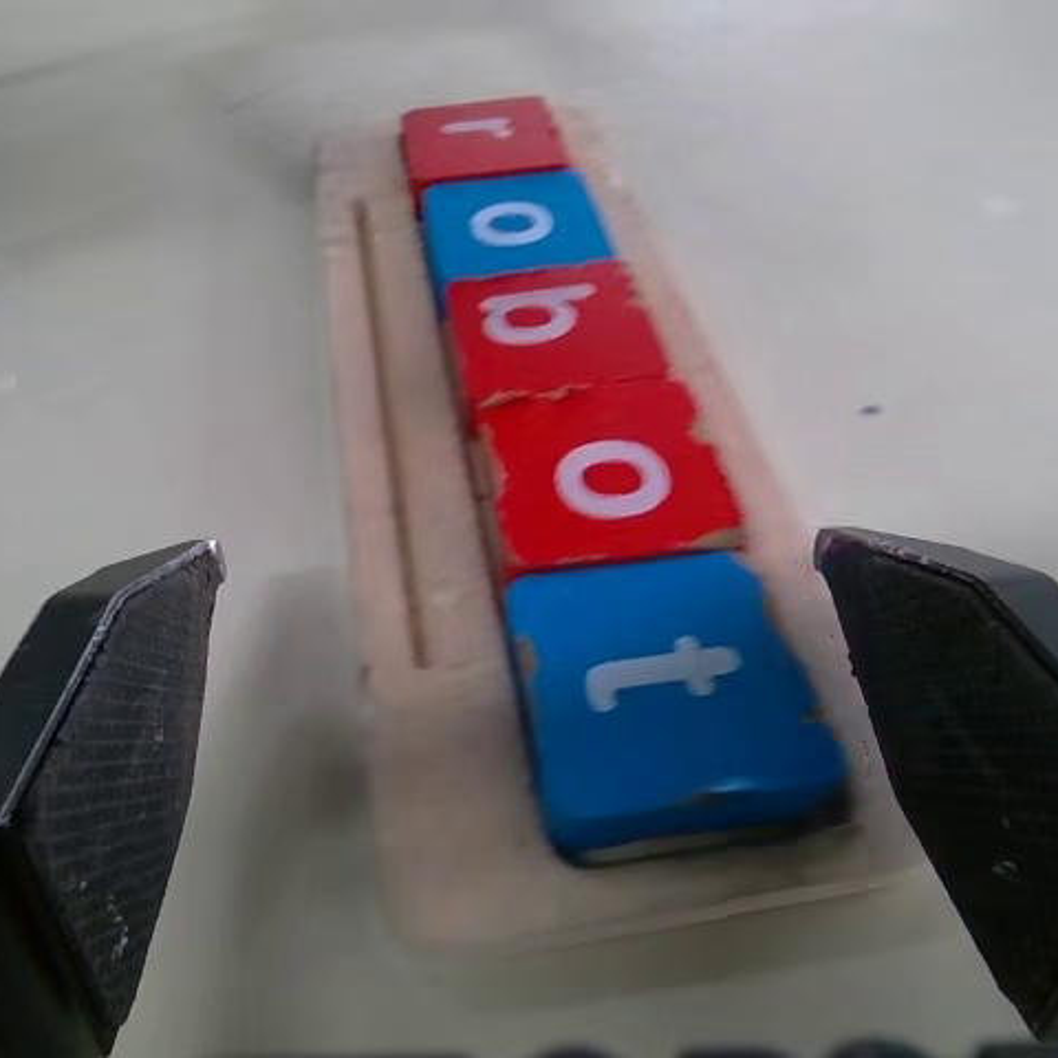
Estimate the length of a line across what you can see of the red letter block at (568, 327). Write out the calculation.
Actual size ≈ 2.9 cm
Edges: (460, 354), (642, 309)
Apparent size = √((642 − 460)² + (354 − 309)²) = 187 px
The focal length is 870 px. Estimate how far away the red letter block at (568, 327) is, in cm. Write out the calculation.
Distance from the camera = focal length × actual size / apparent size = 870 × 2.9 / 187 = 13.5 cm
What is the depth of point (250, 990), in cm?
8.9
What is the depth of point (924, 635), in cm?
7.9
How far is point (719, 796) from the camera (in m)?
0.084
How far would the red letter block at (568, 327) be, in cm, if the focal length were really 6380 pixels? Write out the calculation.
Distance from the camera = focal length × actual size / apparent size = 6380 × 2.9 / 187 = 98.9 cm
